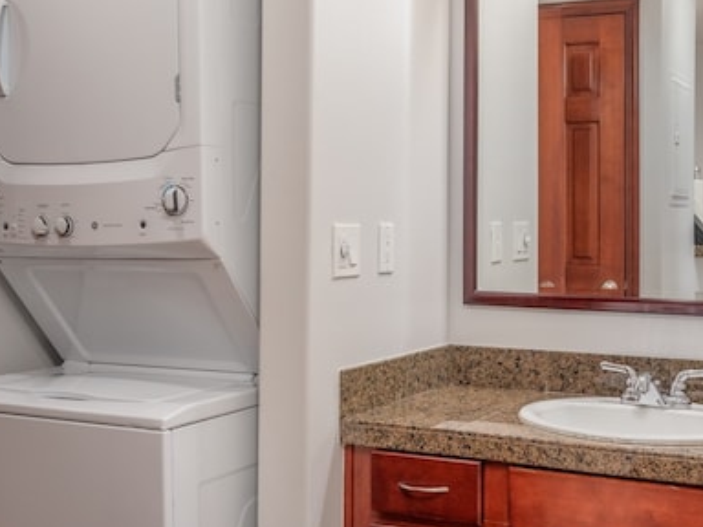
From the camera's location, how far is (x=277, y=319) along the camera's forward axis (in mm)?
2178

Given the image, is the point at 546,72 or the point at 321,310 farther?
the point at 546,72

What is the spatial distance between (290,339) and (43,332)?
83cm

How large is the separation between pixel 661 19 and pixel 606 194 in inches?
17.0

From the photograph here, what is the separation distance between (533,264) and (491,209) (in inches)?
7.2

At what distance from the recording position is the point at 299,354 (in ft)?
7.06

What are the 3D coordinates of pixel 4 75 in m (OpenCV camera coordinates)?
(-0.78, -0.42, 2.39)

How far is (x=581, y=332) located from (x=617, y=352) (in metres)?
0.10

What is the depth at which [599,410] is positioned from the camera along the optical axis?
2367 mm

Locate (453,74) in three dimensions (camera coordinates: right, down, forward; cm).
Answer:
(26, -49, 271)

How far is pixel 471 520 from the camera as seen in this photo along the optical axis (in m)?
2.10

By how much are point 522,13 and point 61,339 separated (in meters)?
1.41

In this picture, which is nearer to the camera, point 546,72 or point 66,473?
point 66,473

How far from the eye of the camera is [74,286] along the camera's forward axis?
2.48 m

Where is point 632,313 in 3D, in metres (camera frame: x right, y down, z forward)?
(0.67, 0.12, 2.49)

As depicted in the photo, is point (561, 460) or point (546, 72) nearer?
point (561, 460)

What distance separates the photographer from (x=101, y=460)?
2116 mm

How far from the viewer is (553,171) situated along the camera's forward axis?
2595 millimetres

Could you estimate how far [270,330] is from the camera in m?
2.19

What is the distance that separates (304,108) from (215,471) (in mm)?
766

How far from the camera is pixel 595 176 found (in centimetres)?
253
